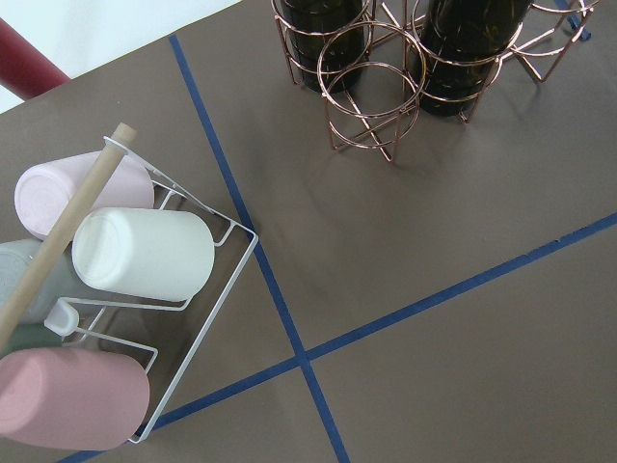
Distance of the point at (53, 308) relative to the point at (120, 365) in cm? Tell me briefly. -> My estimate is 8.2 centimetres.
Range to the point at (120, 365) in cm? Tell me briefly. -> Roughly 36.4 centimetres from the viewpoint.
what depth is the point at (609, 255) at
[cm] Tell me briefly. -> Around 41.7 centimetres.
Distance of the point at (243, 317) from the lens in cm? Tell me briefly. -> It's 44.6 centimetres away.
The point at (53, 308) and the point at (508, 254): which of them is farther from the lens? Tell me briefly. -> The point at (508, 254).
